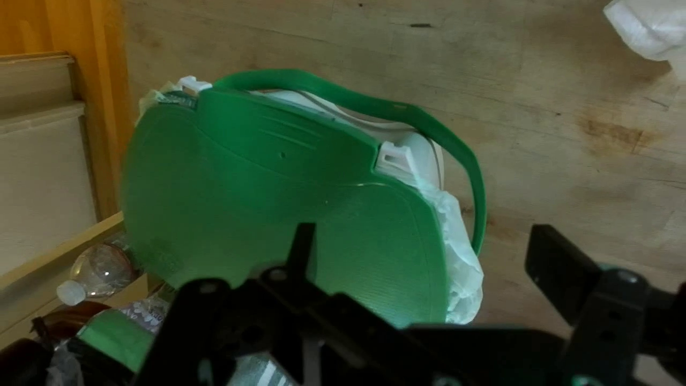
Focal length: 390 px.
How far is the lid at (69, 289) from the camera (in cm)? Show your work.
Real span ≈ 2.9 cm
Edge pixels: (64, 281), (77, 303)
Span in the image = √((77 - 64)² + (303 - 281)²) = 26 px
Depth = focal length · real span / span in the image = 390 · 2.9 / 26 = 43.5 cm
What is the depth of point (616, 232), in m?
0.429
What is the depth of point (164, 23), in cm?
48.8
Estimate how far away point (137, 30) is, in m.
0.504
